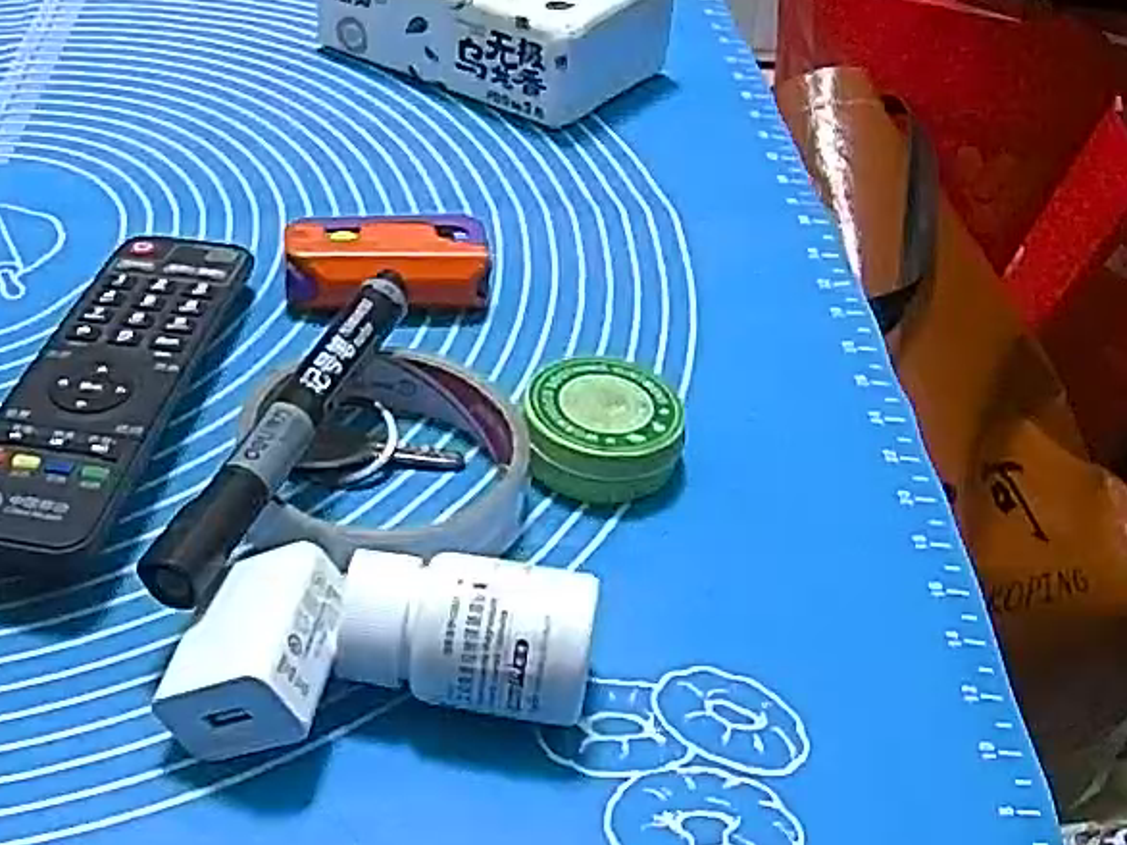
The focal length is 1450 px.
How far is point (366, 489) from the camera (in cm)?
42.0
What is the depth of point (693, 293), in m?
0.500
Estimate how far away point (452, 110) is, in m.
0.591
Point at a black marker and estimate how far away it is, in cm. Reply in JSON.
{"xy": [283, 435], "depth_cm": 38.4}
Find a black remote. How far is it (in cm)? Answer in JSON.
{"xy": [100, 399], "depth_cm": 41.1}
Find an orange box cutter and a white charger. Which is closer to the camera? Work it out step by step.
Orange box cutter: at (395, 251), depth ≈ 47.4 cm
White charger: at (250, 682), depth ≈ 32.7 cm
Depths: 32.7 < 47.4
Answer: white charger
